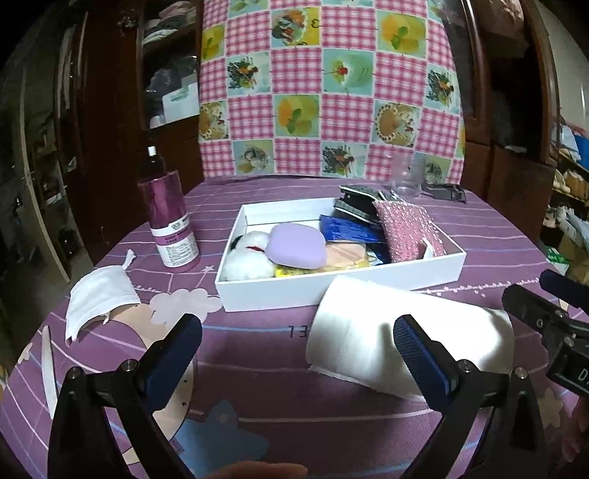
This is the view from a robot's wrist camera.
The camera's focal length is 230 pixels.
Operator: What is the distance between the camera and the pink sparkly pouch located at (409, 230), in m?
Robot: 0.249 meters
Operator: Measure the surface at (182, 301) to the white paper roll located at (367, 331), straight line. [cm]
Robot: 20.7 centimeters
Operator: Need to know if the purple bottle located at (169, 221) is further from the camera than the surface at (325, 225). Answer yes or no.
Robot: No
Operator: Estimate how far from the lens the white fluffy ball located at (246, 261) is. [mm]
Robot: 225 millimeters
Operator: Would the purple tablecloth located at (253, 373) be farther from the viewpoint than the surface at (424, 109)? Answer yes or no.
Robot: No
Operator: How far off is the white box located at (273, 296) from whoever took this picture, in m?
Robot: 0.211 meters
